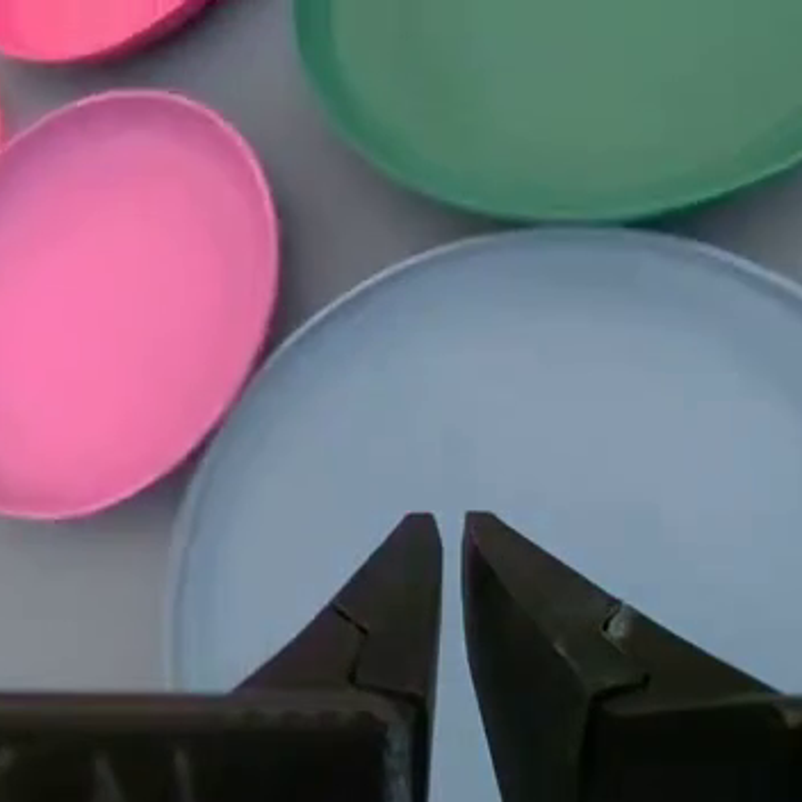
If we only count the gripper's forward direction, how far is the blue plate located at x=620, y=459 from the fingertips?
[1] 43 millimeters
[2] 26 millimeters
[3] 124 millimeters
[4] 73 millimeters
3
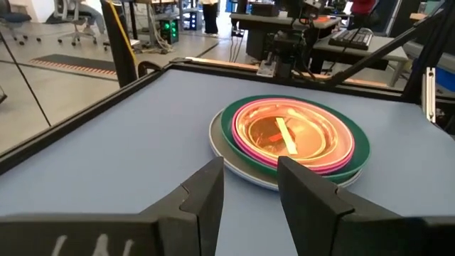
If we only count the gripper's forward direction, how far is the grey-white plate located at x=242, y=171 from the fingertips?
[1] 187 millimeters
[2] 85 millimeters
1
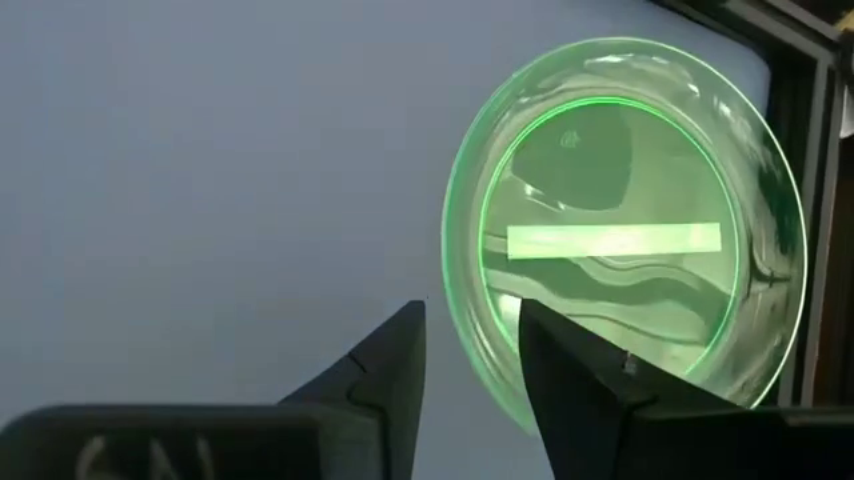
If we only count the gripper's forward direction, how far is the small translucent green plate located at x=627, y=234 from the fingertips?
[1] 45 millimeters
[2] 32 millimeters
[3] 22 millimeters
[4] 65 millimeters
4
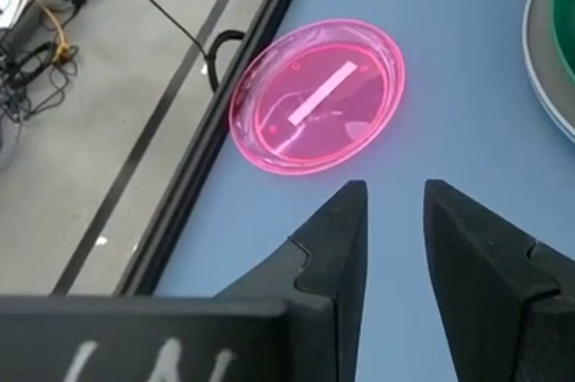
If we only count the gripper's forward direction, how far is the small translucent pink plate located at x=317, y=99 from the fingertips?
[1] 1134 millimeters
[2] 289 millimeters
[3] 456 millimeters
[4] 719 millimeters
2
